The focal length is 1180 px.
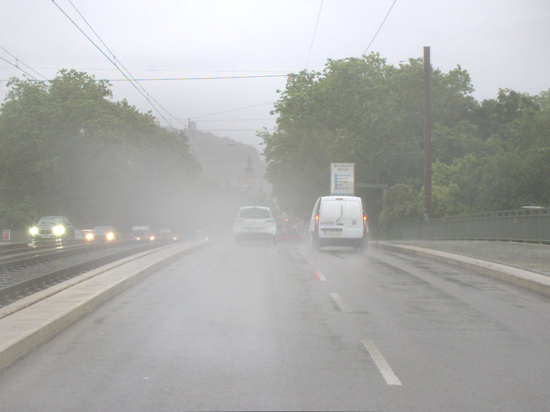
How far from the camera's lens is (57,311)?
44.4 feet

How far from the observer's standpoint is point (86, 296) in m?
15.3

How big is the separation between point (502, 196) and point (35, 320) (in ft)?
213

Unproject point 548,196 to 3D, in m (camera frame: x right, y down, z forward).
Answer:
(17.97, -0.60, 77.36)

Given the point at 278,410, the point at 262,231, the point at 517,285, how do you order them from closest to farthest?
1. the point at 278,410
2. the point at 517,285
3. the point at 262,231

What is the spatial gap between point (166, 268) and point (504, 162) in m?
58.5

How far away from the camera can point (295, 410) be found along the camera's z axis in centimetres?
837

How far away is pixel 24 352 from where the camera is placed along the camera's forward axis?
1051 cm

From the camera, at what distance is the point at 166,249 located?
29087mm

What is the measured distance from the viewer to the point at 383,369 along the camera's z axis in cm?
1029

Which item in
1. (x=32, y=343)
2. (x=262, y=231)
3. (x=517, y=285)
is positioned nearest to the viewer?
(x=32, y=343)

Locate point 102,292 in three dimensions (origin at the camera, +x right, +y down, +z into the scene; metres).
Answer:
(-2.36, 1.18, 16.17)

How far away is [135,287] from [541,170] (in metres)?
59.6

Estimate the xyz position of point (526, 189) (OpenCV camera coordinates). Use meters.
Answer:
(15.85, -1.06, 74.29)

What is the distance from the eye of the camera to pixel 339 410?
8316 millimetres

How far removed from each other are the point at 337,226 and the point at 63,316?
2371cm

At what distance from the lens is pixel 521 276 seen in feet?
69.1

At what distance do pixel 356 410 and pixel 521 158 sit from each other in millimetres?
69967

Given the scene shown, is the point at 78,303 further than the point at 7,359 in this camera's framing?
Yes

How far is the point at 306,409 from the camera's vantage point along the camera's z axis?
27.6 ft

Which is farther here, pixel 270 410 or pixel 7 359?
pixel 7 359

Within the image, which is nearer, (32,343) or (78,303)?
(32,343)

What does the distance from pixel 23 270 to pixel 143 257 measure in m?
3.65
